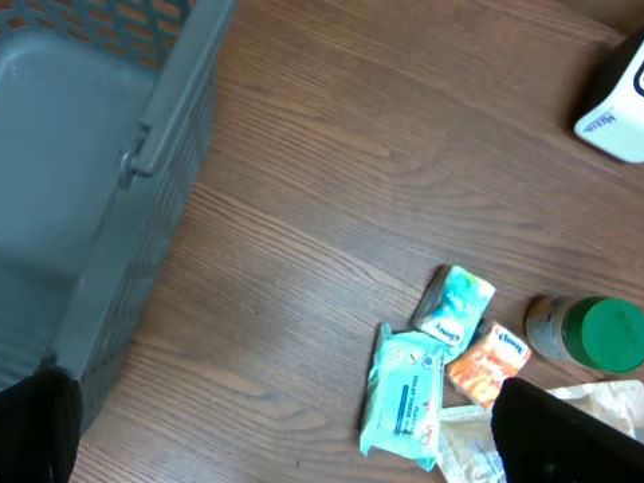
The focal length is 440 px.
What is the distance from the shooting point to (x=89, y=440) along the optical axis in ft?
1.336

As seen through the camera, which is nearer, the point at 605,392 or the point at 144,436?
the point at 144,436

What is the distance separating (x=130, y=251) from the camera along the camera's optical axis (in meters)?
0.179

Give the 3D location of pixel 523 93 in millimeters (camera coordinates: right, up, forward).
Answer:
(228, 168, 514)

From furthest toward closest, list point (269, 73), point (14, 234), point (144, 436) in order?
point (269, 73), point (144, 436), point (14, 234)

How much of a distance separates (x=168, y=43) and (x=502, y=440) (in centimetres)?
37.3

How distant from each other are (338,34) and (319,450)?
17.56 inches

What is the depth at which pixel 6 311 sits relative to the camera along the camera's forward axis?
37.9 cm

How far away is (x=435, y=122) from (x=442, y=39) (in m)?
0.099

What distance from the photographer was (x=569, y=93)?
1.713 ft

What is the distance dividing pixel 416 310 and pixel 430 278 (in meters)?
0.038

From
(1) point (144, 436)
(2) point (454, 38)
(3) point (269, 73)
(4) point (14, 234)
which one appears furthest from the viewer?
(2) point (454, 38)

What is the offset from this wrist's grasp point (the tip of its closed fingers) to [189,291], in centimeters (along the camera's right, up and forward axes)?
(-12.6, -1.7, 34.1)

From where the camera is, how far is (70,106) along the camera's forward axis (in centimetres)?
40.5

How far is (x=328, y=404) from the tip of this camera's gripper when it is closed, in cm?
37.5

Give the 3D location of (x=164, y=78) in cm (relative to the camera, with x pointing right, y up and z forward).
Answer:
(-6.6, 6.8, 17.7)

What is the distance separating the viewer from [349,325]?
457 millimetres

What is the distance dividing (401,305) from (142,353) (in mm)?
270

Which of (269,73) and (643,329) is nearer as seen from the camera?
(643,329)

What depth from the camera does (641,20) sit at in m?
0.519

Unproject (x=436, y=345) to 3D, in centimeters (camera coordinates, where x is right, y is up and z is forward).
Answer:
(11.4, -10.4, 44.7)

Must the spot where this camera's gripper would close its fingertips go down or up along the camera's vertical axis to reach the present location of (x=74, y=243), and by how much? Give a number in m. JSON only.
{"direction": "up", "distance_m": 0.032}

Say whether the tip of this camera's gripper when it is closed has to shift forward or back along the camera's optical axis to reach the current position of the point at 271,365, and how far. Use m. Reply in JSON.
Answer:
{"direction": "forward", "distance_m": 0.346}

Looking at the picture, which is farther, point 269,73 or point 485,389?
point 269,73

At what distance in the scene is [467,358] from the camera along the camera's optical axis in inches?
17.44

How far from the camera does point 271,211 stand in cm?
45.7

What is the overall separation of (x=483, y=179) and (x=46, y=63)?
47.0 centimetres
